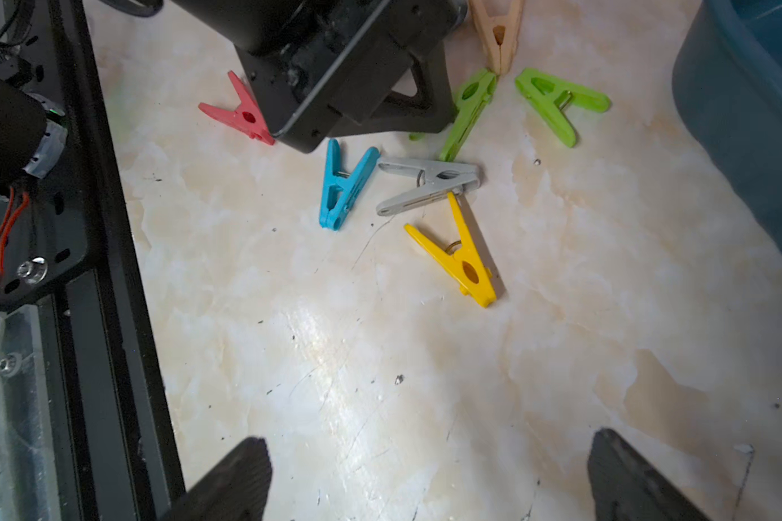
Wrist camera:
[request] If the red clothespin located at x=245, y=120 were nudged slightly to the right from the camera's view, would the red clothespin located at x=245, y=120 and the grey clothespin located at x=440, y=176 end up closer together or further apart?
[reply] closer together
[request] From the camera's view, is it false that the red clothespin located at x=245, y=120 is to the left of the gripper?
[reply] no
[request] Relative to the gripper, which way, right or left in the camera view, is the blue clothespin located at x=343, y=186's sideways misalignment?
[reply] left
